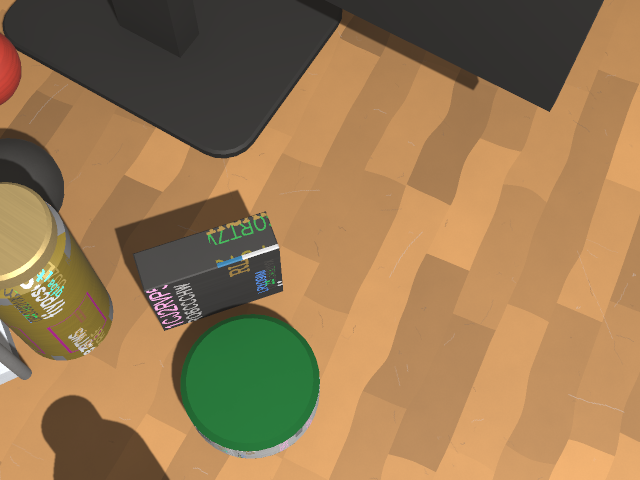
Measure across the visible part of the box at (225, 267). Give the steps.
Actual size ≈ 8.2 cm
Edge pixels: (145, 293), (279, 250)
Size in pixels = √((279 − 145)² + (293 − 250)²) = 141 px
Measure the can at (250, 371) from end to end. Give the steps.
Actual size ≈ 8.7 cm
Edge pixels: (250, 314), (250, 458)
Size in pixels = 458 − 314 = 144 px
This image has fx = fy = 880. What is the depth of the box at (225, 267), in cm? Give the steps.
Depth = focal length × actual size ÷ size in pixels = 880 × 8.2 ÷ 141 = 51.2 cm
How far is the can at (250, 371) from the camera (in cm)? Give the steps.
Depth = focal length × actual size ÷ size in pixels = 880 × 8.7 ÷ 144 = 53.2 cm
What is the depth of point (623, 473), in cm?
54.8
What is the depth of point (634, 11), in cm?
68.4
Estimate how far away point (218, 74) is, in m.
0.65
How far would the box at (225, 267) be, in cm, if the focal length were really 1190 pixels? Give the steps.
Depth = focal length × actual size ÷ size in pixels = 1190 × 8.2 ÷ 141 = 69.2 cm
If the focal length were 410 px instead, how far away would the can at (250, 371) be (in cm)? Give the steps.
Depth = focal length × actual size ÷ size in pixels = 410 × 8.7 ÷ 144 = 24.8 cm
